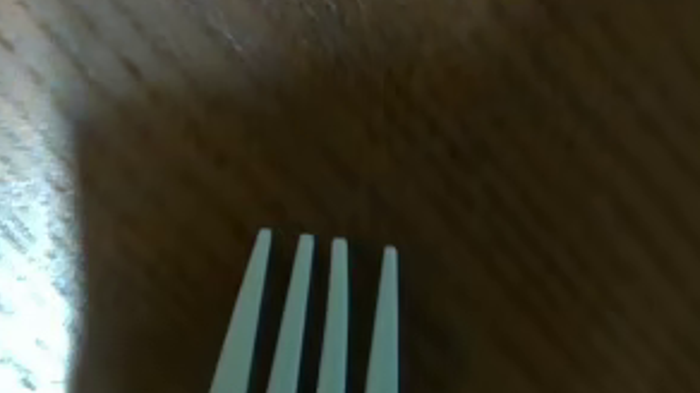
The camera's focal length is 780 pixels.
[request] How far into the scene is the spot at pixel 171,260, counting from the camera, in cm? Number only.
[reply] 9.6
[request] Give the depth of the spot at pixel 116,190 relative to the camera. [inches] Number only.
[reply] 3.7
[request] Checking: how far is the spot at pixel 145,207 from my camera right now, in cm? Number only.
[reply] 9.4
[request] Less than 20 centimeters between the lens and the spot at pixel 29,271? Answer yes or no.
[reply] Yes
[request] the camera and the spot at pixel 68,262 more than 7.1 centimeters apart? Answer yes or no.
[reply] Yes
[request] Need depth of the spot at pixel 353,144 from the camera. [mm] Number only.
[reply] 93
